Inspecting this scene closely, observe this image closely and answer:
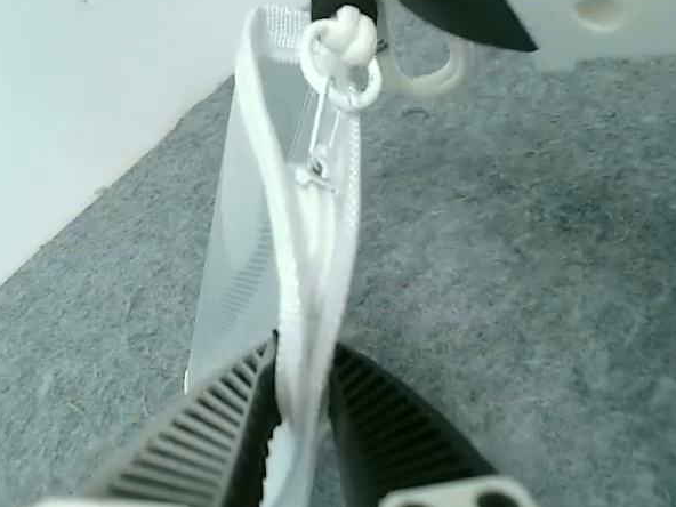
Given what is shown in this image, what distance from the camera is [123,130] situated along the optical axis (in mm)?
441

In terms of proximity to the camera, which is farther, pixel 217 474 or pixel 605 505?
pixel 605 505

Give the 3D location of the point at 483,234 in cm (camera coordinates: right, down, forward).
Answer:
(7.5, -1.0, 26.7)

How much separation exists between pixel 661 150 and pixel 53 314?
14.84 inches

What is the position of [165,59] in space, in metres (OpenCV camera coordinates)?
(-0.147, -0.165, 0.445)

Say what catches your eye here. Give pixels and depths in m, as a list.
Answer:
- zip slider (319,166): 0.124 m

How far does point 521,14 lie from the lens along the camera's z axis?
10.9 centimetres

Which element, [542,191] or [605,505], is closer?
[605,505]

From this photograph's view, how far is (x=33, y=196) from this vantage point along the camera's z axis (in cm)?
41.2

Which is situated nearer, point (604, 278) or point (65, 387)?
point (604, 278)

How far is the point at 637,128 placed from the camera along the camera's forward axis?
0.891ft

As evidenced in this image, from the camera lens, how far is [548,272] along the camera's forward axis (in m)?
0.245

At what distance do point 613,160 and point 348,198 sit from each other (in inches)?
8.02

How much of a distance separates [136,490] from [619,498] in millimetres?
184

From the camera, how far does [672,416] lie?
0.650 ft

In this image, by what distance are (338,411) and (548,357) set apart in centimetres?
15.2

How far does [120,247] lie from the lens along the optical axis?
0.364 meters

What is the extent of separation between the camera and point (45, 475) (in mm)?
279
